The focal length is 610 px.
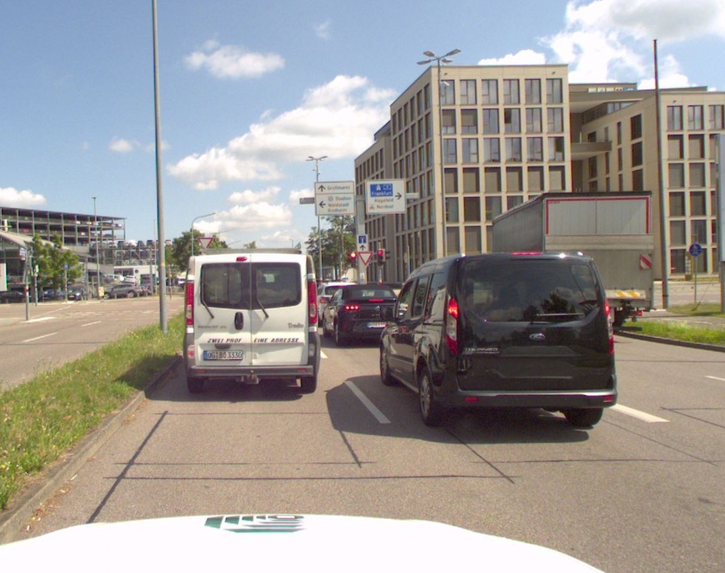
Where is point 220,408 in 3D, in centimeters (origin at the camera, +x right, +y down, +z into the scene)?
(-182, 149, 730)

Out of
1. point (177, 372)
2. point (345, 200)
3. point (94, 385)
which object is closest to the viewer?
point (94, 385)

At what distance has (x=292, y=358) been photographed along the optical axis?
8120 millimetres

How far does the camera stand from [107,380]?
8094 mm

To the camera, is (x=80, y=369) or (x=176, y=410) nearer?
(x=176, y=410)

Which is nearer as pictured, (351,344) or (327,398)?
(327,398)

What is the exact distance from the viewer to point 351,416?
7144mm

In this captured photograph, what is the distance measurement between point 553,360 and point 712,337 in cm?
1106

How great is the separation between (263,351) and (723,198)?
20292mm

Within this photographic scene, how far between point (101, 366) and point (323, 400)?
3878 millimetres

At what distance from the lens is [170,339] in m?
13.4

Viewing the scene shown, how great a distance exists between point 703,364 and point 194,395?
9.17 m

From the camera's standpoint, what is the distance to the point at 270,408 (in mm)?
7389

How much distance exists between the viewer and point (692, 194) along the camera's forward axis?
8407 centimetres

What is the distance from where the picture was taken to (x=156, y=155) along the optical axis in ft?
50.9

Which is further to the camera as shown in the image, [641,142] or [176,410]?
[641,142]

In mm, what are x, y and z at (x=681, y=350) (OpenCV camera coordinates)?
(6571, 1360, 14745)

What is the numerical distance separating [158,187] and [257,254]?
871cm

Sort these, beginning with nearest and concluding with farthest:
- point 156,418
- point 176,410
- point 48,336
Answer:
point 156,418 → point 176,410 → point 48,336

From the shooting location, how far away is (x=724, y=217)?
912 inches

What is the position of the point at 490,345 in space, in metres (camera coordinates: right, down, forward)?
(1.13, 0.56, 6.23)

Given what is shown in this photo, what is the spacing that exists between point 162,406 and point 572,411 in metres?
4.70

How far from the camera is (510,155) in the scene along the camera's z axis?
78.8m
